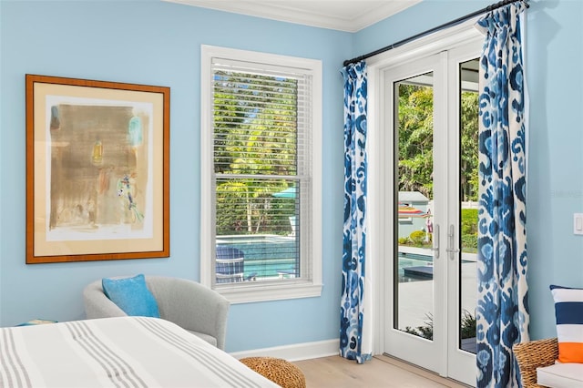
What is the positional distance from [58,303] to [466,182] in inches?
115

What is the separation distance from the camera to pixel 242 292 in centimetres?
431

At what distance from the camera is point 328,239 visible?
4703 mm

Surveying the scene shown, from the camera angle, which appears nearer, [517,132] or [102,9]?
[517,132]

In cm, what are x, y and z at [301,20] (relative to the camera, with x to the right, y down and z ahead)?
(8, -144, 454)

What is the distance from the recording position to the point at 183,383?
1.41 m

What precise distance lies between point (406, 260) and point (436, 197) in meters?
0.63

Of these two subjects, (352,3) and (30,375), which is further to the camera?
(352,3)

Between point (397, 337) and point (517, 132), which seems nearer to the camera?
point (517, 132)

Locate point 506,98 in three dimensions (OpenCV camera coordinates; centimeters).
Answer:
(124, -55, 317)

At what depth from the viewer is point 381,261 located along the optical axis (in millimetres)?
4594

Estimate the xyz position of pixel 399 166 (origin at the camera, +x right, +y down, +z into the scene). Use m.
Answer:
(0.88, -0.23, 4.48)

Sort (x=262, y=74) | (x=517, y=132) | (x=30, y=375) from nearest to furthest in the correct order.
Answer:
(x=30, y=375) < (x=517, y=132) < (x=262, y=74)

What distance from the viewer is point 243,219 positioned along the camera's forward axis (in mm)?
4387

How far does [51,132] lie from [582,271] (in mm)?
3339

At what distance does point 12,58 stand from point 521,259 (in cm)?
338

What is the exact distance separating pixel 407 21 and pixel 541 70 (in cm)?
133

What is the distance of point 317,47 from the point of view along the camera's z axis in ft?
15.3

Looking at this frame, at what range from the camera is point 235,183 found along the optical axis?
437 centimetres

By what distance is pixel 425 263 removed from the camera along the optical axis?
4191 millimetres

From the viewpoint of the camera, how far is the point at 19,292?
3.59 meters

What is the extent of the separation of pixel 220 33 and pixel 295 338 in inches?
99.6

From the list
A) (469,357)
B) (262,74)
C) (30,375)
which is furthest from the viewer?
(262,74)
